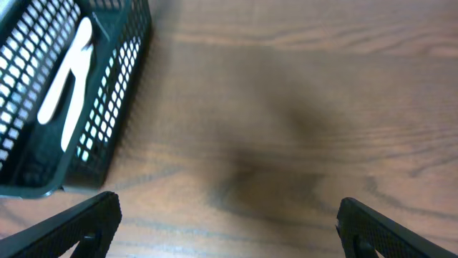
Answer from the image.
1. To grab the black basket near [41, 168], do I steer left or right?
Left
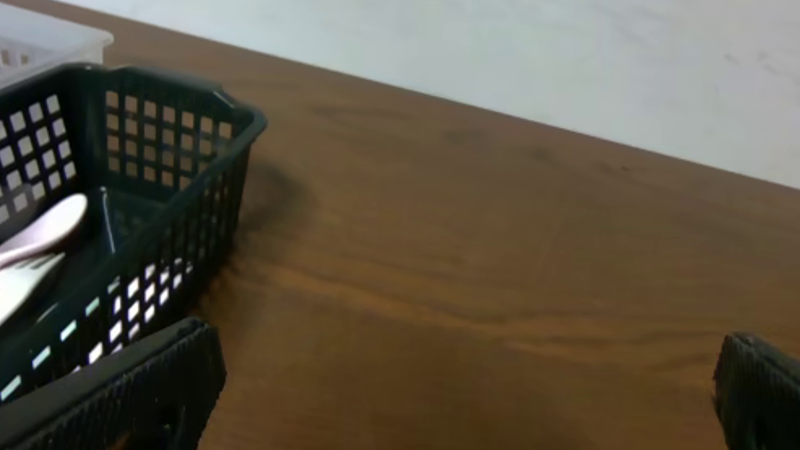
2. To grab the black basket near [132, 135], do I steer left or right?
Left
